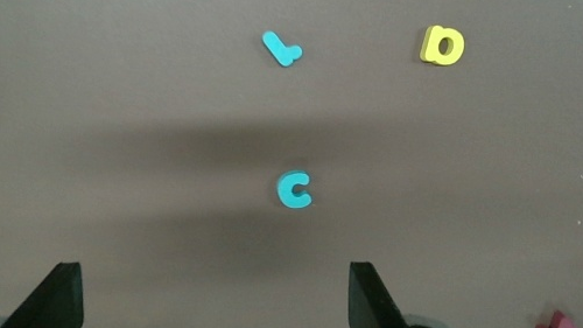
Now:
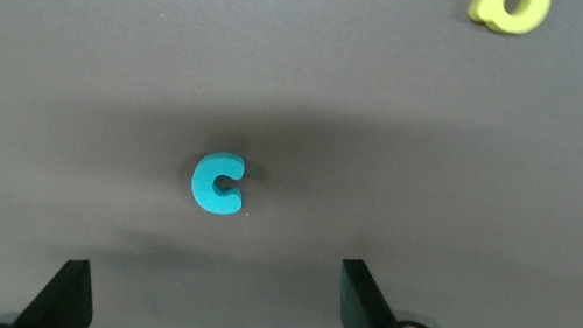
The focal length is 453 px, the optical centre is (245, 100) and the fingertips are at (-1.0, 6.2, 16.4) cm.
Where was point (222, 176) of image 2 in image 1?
[296, 185]
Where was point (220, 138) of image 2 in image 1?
[289, 161]
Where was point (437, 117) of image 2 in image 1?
[414, 120]
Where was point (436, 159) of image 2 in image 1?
[419, 144]
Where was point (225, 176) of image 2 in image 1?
[298, 184]
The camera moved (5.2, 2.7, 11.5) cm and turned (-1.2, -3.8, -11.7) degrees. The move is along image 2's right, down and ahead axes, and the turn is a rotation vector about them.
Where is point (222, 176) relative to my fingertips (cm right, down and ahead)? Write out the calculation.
Match in image 1: (296, 185)
Lens distortion: small
Corrected for the turn = (296, 185) rotated by (1.2, 3.8, 11.7) degrees = (309, 188)
Parallax in x = 309 - 222 = 87 px
Pixels from centre = 309 - 245 = 64 px
Depth = (focal length · move right - pixels from centre · move ahead) / parallax = (453 · 5.2 - 64 · 11.5) / 87 = (2355.6 - 736) / 87 = 1619.6 / 87 = 18.6 cm
Right of the camera = (x - centre x) · depth / focal length = (222 - 245) · 18.6 / 453 = -0.9 cm
Down from the camera = (y - centre y) · depth / focal length = (176 - 100) · 18.6 / 453 = 3.1 cm
Offset = (right, down, depth) - fingertips = (-0.9, 3.1, 18.6) - (-1.0, 6.2, 16.4) = (0.1, -3.1, 2.2) cm
Would closing now pinch that exact spot? no
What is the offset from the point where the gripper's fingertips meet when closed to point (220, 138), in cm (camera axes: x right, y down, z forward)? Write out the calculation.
Match in image 1: (289, 161)
Lens distortion: small
Corrected for the turn = (289, 161) rotated by (1.2, 3.8, 11.7) degrees = (307, 163)
Parallax in x = 307 - 220 = 87 px
Pixels from centre = 307 - 245 = 62 px
Depth = (focal length · move right - pixels from centre · move ahead) / parallax = (453 · 5.2 - 62 · 11.5) / 87 = (2355.6 - 713) / 87 = 1642.6 / 87 = 18.9 cm
Right of the camera = (x - centre x) · depth / focal length = (220 - 245) · 18.9 / 453 = -1.0 cm
Down from the camera = (y - centre y) · depth / focal length = (138 - 100) · 18.9 / 453 = 1.6 cm
Offset = (right, down, depth) - fingertips = (-1.0, 1.6, 18.9) - (-1.0, 6.2, 16.4) = (0.0, -4.6, 2.5) cm
Would closing now pinch that exact spot? no
